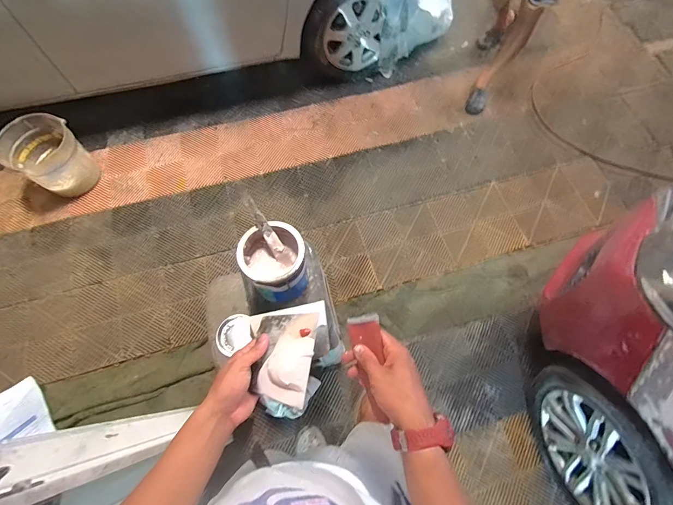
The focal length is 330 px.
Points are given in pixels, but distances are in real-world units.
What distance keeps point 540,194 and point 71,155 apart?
2321 mm

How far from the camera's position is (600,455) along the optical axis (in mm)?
1070

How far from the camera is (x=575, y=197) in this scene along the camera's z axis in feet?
5.764

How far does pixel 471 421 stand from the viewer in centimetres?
138.8

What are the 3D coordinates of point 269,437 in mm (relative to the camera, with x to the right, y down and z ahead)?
(-268, 739, 1337)

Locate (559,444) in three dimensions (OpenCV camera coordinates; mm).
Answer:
(835, 719, 1249)

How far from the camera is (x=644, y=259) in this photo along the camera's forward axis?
936 mm

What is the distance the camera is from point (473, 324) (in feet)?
4.999

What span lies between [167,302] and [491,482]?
1556 millimetres

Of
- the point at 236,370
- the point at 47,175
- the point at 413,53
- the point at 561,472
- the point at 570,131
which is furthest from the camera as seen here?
the point at 413,53

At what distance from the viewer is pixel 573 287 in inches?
44.89

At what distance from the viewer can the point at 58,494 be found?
39.2cm

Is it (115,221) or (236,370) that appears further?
(115,221)

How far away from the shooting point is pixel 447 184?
1.819 m

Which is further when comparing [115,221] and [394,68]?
[394,68]

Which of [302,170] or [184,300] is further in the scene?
[302,170]

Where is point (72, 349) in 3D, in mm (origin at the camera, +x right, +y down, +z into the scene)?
(-1140, 418, 1441)

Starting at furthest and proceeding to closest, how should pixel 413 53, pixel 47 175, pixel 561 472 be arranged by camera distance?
pixel 413 53 > pixel 47 175 > pixel 561 472

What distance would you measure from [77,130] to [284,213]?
118.6cm

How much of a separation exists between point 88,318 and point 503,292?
191.9 centimetres

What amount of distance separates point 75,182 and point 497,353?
2.192 m

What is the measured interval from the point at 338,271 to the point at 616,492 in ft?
4.031

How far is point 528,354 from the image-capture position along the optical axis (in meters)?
1.411
